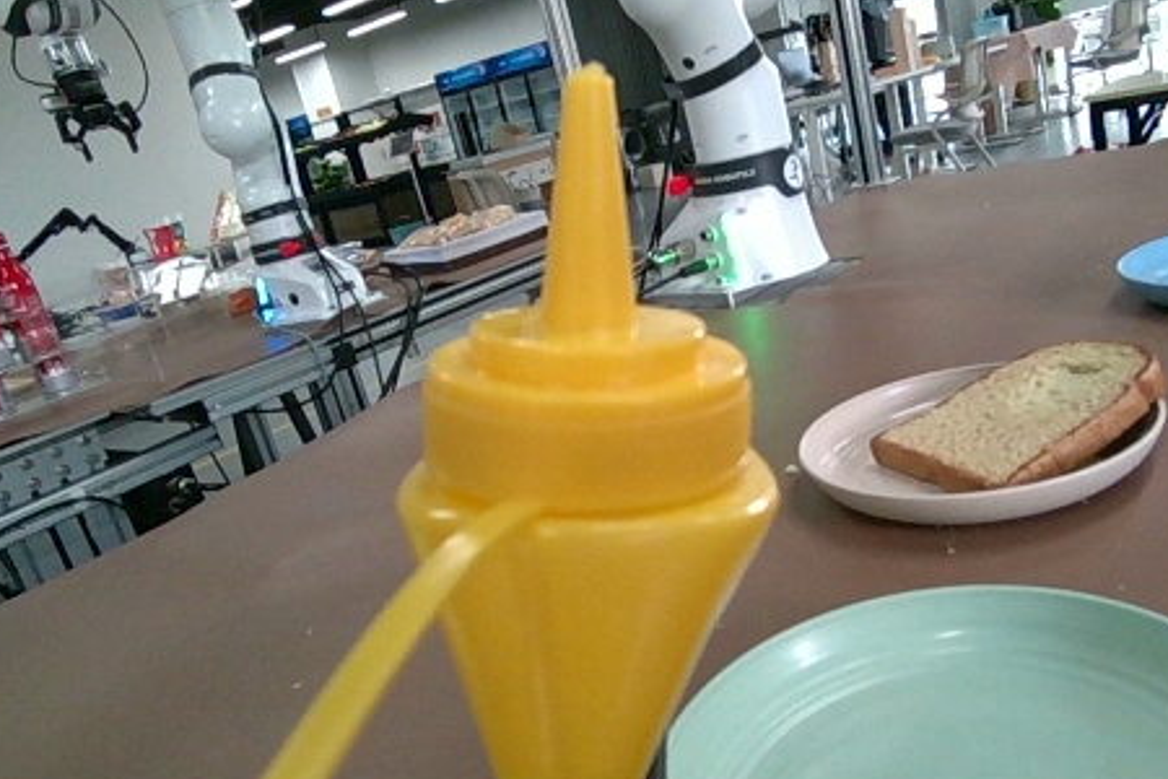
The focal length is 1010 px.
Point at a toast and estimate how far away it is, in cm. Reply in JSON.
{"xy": [1047, 408], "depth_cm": 54.1}
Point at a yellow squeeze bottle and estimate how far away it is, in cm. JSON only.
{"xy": [587, 403], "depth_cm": 10.5}
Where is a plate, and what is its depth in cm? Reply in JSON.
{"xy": [1055, 754], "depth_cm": 33.1}
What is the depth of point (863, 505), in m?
0.520
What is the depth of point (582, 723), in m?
0.111
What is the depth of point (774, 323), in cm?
97.9
